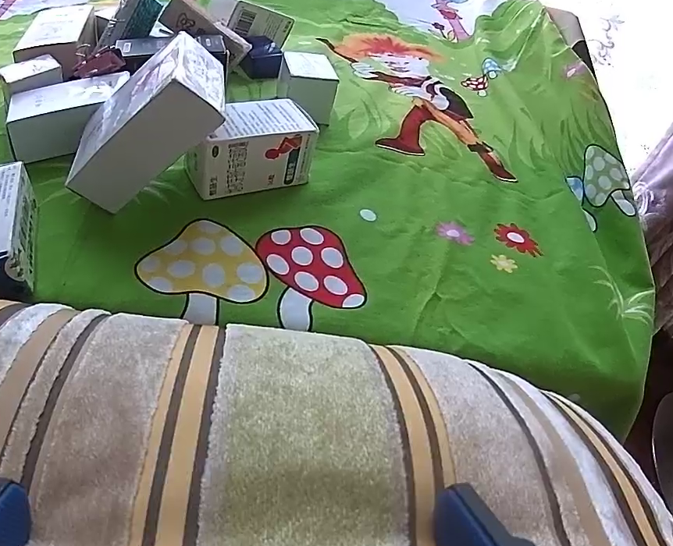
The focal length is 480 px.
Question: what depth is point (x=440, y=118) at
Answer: 16.0in

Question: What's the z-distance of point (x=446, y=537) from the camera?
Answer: 3.9in

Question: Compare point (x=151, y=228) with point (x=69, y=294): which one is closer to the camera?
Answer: Point (x=69, y=294)

